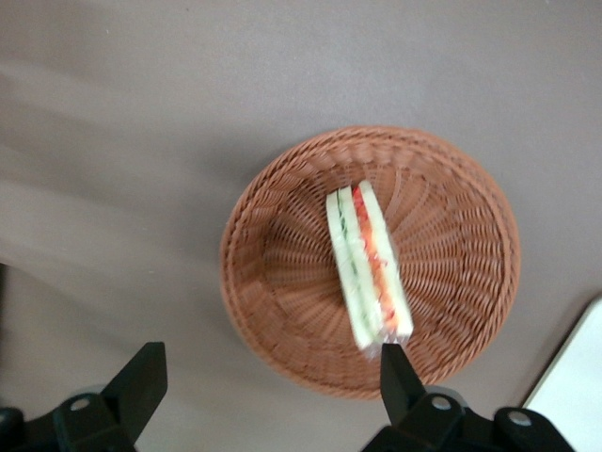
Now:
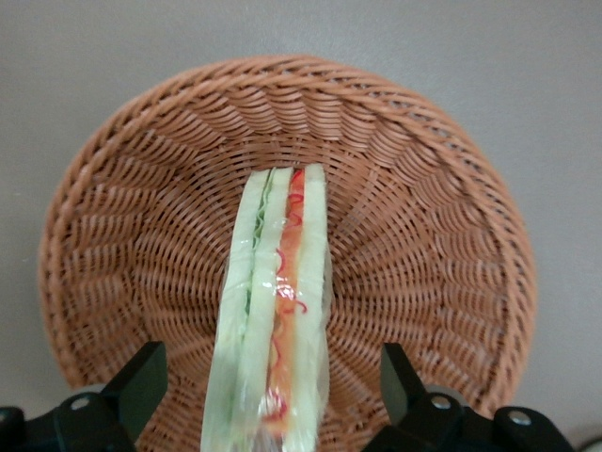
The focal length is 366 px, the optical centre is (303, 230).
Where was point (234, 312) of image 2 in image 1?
[349, 276]
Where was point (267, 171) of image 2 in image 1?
[336, 192]
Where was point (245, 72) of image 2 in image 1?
[314, 145]
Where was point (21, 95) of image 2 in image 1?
[171, 189]
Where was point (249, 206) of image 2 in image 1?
[333, 217]
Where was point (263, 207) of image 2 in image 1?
[342, 215]
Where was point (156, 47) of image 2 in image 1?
[244, 136]
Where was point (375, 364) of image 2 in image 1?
[431, 290]
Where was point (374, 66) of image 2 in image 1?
[380, 108]
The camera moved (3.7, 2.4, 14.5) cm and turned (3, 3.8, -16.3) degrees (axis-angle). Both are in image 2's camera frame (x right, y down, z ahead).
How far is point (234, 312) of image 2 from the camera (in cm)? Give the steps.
Match in image 1: (349, 276)
Lens distortion: small
Without the rotation = (349, 276) rotated by (-3, -3.8, 16.3) degrees = (308, 303)
Parallax in x = 308 - 234 = 74 px
Pixels from centre = 308 - 303 = 5 px
Depth = (focal length · move right - pixels from centre · move ahead) / parallax = (366 · 3.7 - 5 · 14.5) / 74 = (1354.2 - 72.5) / 74 = 1281.7 / 74 = 17.3 cm
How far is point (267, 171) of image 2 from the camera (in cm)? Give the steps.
Match in image 1: (336, 192)
Lens distortion: small
Without the rotation = (336, 192) rotated by (-3, -3.8, 16.3) degrees = (318, 218)
Parallax in x = 318 - 267 = 51 px
Pixels from centre = 318 - 303 = 15 px
Depth = (focal length · move right - pixels from centre · move ahead) / parallax = (366 · 3.7 - 15 · 14.5) / 51 = (1354.2 - 217.5) / 51 = 1136.7 / 51 = 22.3 cm
